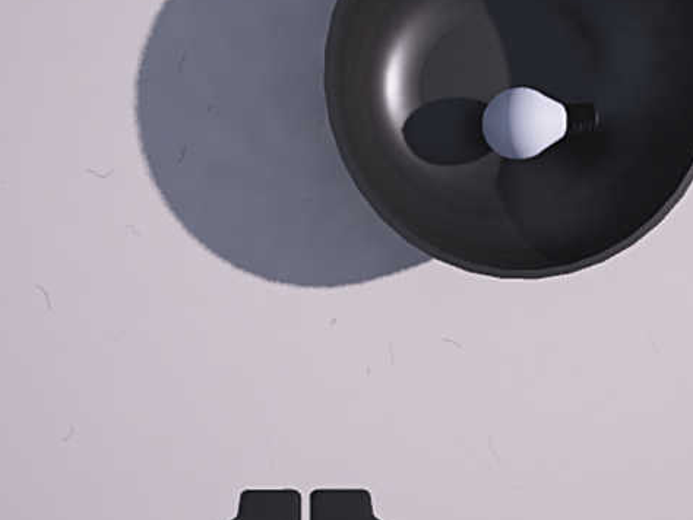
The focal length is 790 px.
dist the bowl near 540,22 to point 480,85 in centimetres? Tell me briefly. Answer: Looks like 3.2 centimetres.
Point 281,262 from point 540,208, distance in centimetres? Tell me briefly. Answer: About 9.7 centimetres.
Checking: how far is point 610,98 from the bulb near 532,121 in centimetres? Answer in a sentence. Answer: That's roughly 4.4 centimetres.
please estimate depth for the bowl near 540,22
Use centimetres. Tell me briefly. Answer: Roughly 29.5 centimetres.
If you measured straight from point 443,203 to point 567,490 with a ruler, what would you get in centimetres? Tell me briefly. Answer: Approximately 12.7 centimetres.
